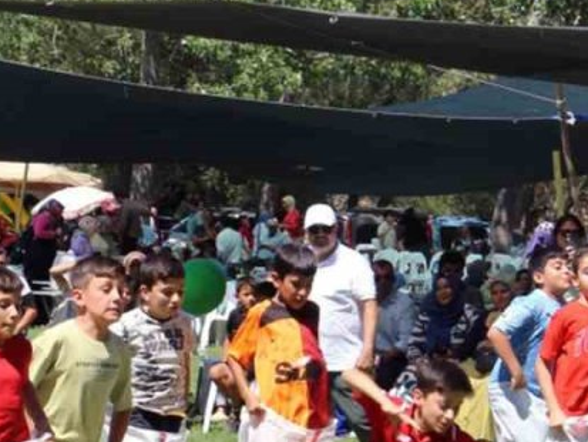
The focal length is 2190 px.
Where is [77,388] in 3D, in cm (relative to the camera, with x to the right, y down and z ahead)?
(-83, 64, 838)

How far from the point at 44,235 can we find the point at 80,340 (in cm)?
1562

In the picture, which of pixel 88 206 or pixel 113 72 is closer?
pixel 88 206

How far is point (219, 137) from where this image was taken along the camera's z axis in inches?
852

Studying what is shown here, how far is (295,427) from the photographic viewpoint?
30.9 feet

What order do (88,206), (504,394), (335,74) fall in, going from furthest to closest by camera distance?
(335,74)
(88,206)
(504,394)

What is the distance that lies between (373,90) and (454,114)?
1216 inches

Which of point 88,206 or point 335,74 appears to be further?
point 335,74

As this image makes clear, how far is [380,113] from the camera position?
20.3 meters

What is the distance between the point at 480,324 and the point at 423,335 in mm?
441

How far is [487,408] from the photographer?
1426cm

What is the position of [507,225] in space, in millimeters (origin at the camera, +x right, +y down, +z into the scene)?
(4080, 94, 41771)

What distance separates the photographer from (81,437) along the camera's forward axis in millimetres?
8352

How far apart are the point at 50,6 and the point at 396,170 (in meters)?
10.9

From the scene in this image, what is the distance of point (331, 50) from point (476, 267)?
4456 mm

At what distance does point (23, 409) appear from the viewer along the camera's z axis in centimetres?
789

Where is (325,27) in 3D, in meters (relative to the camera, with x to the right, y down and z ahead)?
(0.18, -1.11, 12.72)

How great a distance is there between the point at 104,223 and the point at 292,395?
10000 millimetres

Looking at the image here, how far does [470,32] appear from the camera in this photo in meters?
12.0

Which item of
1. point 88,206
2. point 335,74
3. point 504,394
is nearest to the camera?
point 504,394

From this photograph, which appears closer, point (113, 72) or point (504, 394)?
point (504, 394)

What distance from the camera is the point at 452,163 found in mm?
23653

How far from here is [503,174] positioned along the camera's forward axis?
79.8 feet
